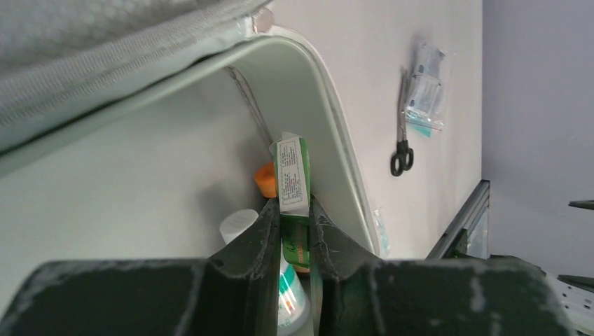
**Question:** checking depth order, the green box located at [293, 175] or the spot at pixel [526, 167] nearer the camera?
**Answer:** The green box located at [293, 175] is closest.

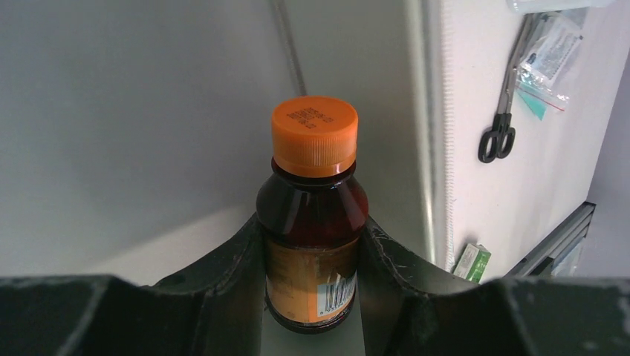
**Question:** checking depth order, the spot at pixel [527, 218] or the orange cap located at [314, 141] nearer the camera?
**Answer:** The orange cap located at [314, 141] is closest.

